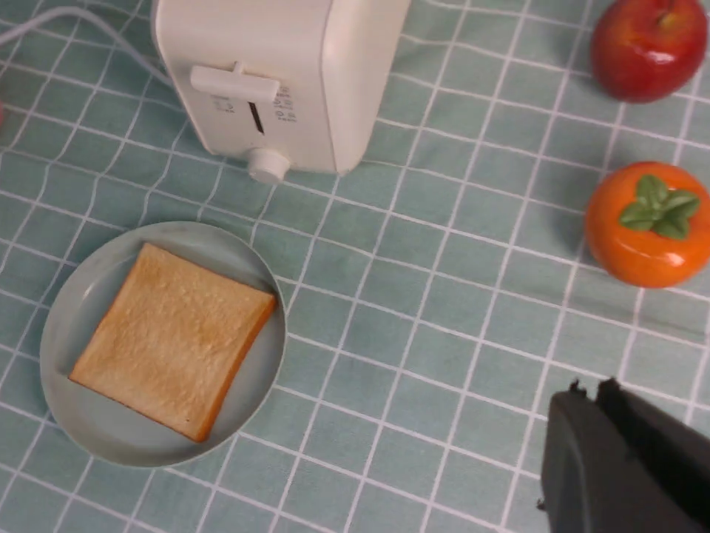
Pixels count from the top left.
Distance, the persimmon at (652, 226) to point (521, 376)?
13.6 cm.
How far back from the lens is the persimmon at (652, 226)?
46.4 cm.
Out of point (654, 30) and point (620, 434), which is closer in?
Point (620, 434).
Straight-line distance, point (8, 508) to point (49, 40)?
44.4 cm.
